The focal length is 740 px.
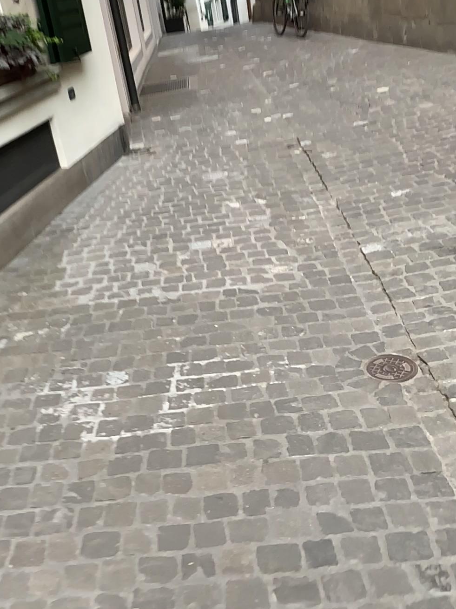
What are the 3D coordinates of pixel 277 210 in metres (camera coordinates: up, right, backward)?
(0.55, 0.29, -4.31)

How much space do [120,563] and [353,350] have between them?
4.08ft

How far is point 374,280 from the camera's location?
3.31 m

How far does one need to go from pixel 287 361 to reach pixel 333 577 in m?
1.04

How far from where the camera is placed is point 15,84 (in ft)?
13.7

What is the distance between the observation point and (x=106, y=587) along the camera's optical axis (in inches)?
73.7

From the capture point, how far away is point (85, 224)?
14.7 feet

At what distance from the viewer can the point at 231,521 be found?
2053 mm

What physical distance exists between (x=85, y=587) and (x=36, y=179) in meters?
3.19

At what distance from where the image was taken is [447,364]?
8.67ft

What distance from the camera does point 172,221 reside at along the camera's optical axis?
433cm

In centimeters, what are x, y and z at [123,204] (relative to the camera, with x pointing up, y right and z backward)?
(66, -68, -475)

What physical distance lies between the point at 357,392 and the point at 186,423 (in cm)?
59

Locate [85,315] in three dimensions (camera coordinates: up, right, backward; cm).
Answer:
(-5, -64, -330)

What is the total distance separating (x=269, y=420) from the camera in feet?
8.07

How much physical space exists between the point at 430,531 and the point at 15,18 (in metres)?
3.58

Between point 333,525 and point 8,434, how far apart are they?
1.15 meters

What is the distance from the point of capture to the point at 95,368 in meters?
2.87
